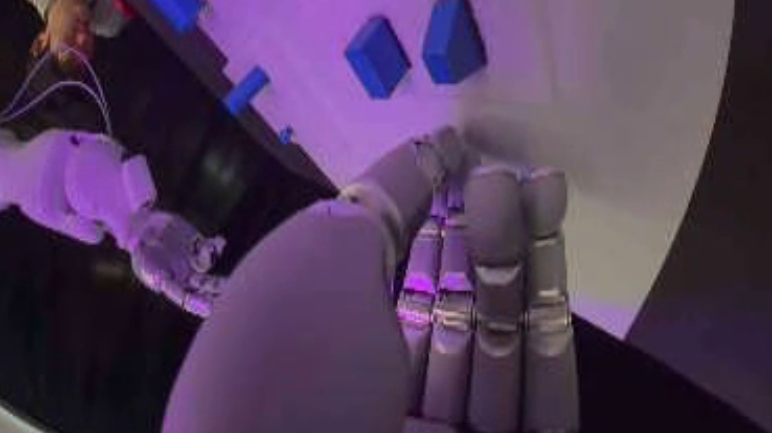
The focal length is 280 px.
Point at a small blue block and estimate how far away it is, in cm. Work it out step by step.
Pixel: (375, 55)
Edge pixels: (362, 30), (394, 84)
Apparent size = sqrt((394 - 362)**2 + (84 - 30)**2) = 63 px
Physical size ~ 2.0 cm
Distance = focal length * physical size / apparent size = 280 * 2.0 / 63 = 8.9 cm
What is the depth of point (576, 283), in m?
0.15
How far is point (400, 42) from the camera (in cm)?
9.5
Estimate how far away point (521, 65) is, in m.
0.07
